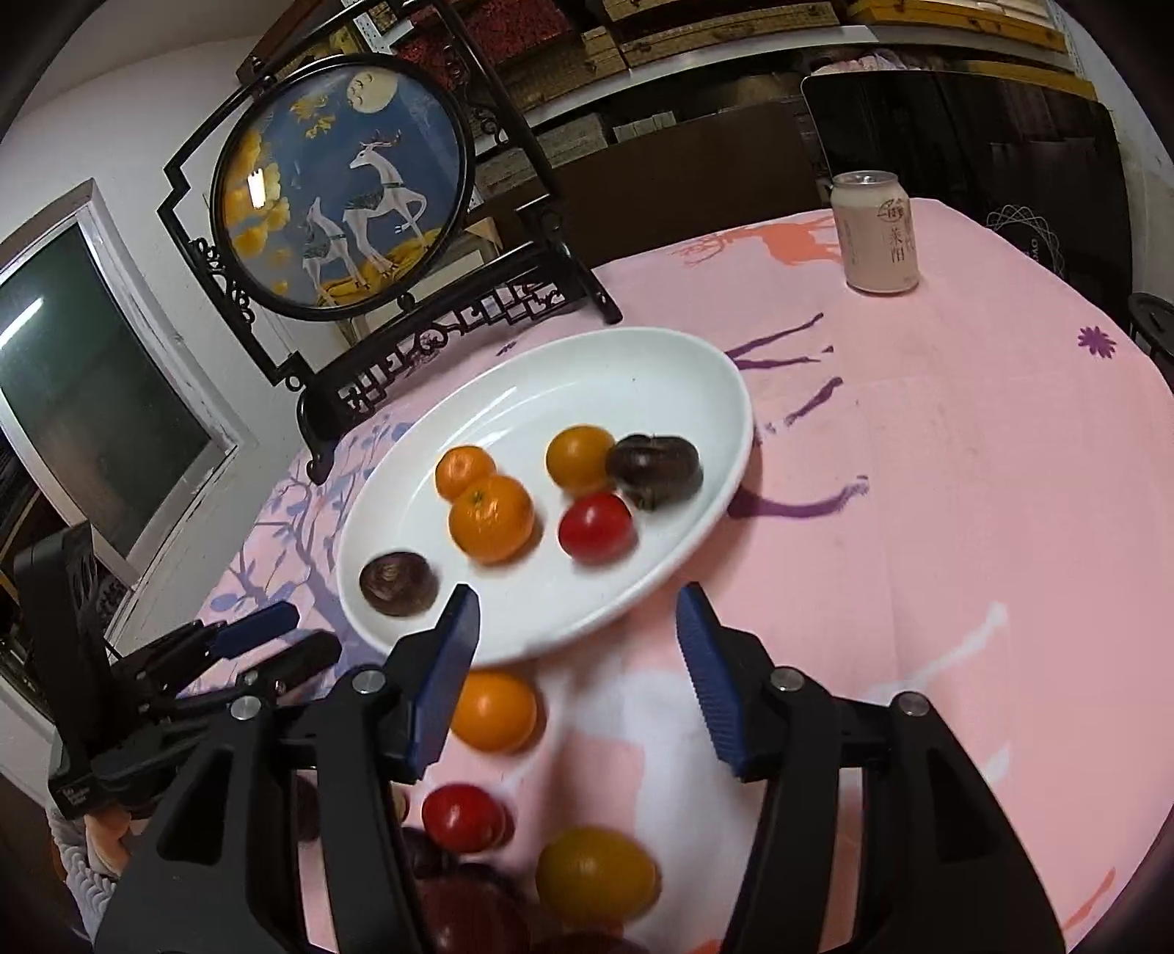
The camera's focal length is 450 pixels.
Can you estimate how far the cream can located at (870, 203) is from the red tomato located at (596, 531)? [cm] 29.1 cm
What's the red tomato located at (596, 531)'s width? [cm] 3.3 cm
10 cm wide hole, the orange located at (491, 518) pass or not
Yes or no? yes
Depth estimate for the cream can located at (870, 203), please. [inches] 8.8 in
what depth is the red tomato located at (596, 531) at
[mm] 190 mm
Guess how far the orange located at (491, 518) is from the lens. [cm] 21.4 cm
